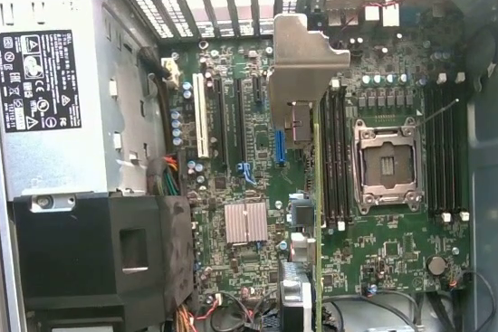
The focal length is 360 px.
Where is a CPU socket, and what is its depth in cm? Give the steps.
Location: (387, 164)
Opposite edges: (385, 126), (388, 203)
Size in pixels = √((388 - 385)² + (203 - 126)²) = 77 px
True size ≈ 8.3 cm
Distance from the camera = focal length · true size / size in pixels = 360 · 8.3 / 77 = 38.8 cm
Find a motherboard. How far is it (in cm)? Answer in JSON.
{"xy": [397, 232], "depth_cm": 39.5}
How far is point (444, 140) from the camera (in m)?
0.389
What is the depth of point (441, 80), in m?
0.369
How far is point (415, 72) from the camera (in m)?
0.385
